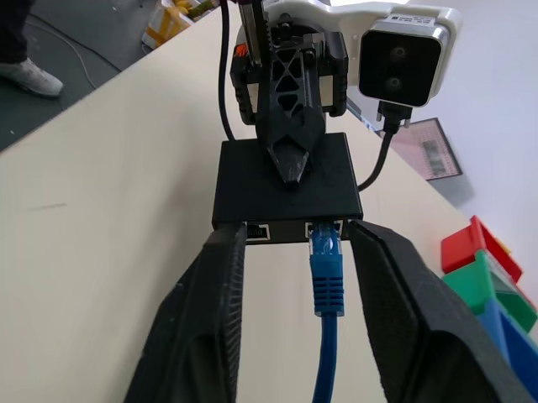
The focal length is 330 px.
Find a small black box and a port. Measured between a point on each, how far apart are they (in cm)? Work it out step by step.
Small black box: at (253, 196), depth ≈ 11.7 cm
Port: at (256, 231), depth ≈ 12.3 cm
Gap across the image ≈ 1.3 cm
Depth gap = 12.3 − 11.7 = 0.6 cm
Distance = √(gap across the image² + depth gap²) = √(1.3² + 0.6²) = 1.4 cm
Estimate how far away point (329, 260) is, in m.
0.11
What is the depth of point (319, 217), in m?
0.12
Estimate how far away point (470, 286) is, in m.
0.47
